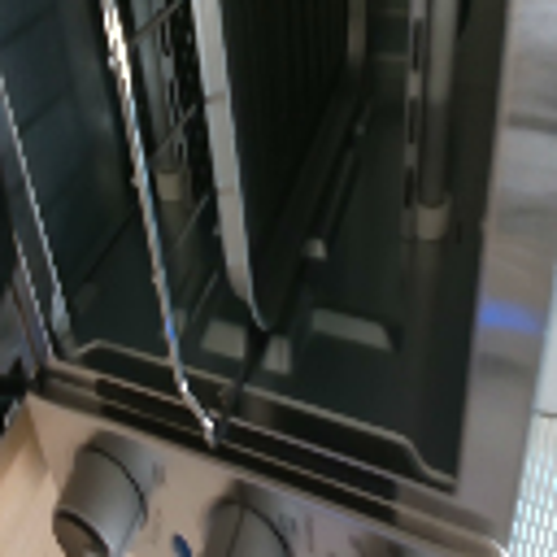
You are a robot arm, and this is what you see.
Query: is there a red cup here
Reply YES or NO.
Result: NO.
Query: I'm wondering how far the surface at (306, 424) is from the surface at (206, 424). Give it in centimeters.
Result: Roughly 3.9 centimeters.
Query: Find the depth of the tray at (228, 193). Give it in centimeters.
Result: Roughly 18.9 centimeters.
